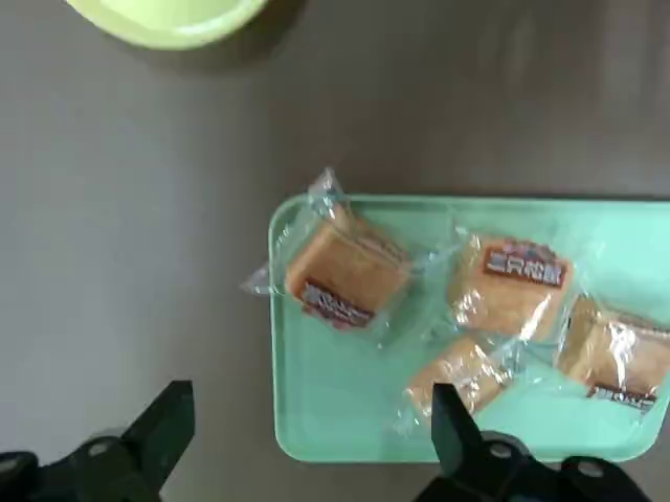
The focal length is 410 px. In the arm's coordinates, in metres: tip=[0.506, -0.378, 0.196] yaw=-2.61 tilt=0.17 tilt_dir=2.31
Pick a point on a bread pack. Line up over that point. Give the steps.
Bread pack: at (510, 284)
Spot straight below the gripper: (321, 266)
Offset right in the picture ≈ 0.146 m
Offset up in the picture ≈ -0.020 m
Picture right, in the arm's axes = (cos(yaw), sin(yaw)) = (cos(-2.61), sin(-2.61)) = (-0.862, -0.507)
Picture up, in the arm's axes = (-sin(yaw), cos(yaw)) = (0.507, -0.862)
Move = offset right × picture right + offset up × picture up = 0.146 × (-0.862, -0.507) + (-0.020) × (0.507, -0.862) = (-0.136, -0.057) m
Goal = tip + move = (0.506, -0.378) + (-0.136, -0.057) = (0.370, -0.435) m
Length of the move = √((-0.136)² + (-0.057)²) = 0.147 m
Lined up to begin with (within 0.02 m)? 0.147 ≥ 0.02, so no
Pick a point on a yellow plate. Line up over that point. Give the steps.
Yellow plate: at (150, 23)
Spot straight below the gripper: (321, 266)
Offset right in the picture ≈ -0.118 m
Offset up in the picture ≈ 0.169 m
Picture right, in the arm's axes = (cos(yaw), sin(yaw)) = (cos(-2.61), sin(-2.61)) = (-0.862, -0.507)
Picture up, in the arm's axes = (-sin(yaw), cos(yaw)) = (0.507, -0.862)
Move = offset right × picture right + offset up × picture up = -0.118 × (-0.862, -0.507) + 0.169 × (0.507, -0.862) = (0.187, -0.086) m
Goal = tip + move = (0.506, -0.378) + (0.187, -0.086) = (0.693, -0.464) m
Length of the move = √(0.187² + (-0.086)²) = 0.206 m
Lined up to begin with (within 0.02 m)? 0.206 ≥ 0.02, so no
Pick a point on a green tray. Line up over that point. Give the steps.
Green tray: at (338, 386)
Spot straight below the gripper: (321, 266)
Offset right in the picture ≈ 0.013 m
Offset up in the picture ≈ -0.133 m
Picture right, in the arm's axes = (cos(yaw), sin(yaw)) = (cos(-2.61), sin(-2.61)) = (-0.862, -0.507)
Picture up, in the arm's axes = (-sin(yaw), cos(yaw)) = (0.507, -0.862)
Move = offset right × picture right + offset up × picture up = 0.013 × (-0.862, -0.507) + (-0.133) × (0.507, -0.862) = (-0.079, 0.108) m
Goal = tip + move = (0.506, -0.378) + (-0.079, 0.108) = (0.427, -0.270) m
Length of the move = √((-0.079)² + 0.108²) = 0.134 m
Lined up to begin with (within 0.02 m)? 0.134 ≥ 0.02, so no
